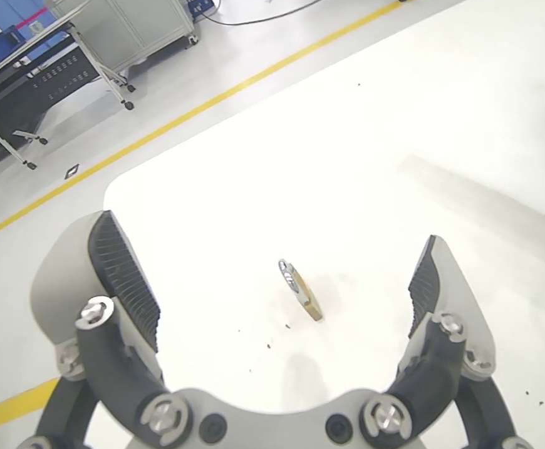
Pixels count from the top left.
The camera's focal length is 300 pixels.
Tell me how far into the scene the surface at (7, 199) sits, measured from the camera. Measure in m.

2.418 m

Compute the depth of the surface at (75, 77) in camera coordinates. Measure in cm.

225.2 cm

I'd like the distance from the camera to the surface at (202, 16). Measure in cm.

306.0 cm

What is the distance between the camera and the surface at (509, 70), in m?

0.315 m

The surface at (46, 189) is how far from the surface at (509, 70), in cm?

273.2 cm

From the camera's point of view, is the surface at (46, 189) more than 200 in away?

no

